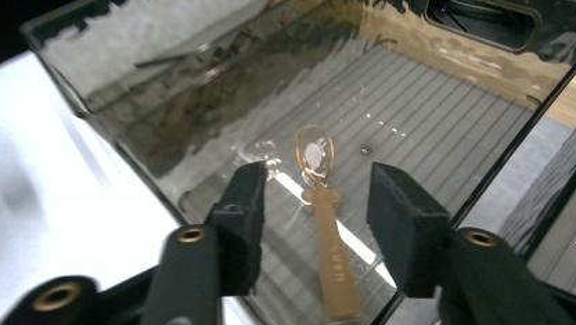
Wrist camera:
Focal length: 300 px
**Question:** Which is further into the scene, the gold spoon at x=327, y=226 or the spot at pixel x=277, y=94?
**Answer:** The spot at pixel x=277, y=94

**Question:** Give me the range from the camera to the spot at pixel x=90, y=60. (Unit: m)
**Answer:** Approx. 0.292 meters

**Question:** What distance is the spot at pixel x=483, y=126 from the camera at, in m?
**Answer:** Approx. 0.225 meters

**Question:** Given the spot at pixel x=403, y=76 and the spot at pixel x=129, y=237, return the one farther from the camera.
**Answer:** The spot at pixel x=403, y=76

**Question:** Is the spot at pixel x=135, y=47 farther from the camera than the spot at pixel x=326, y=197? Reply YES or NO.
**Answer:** YES

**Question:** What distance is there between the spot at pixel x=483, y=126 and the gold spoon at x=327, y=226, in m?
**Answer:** Approx. 0.144 meters

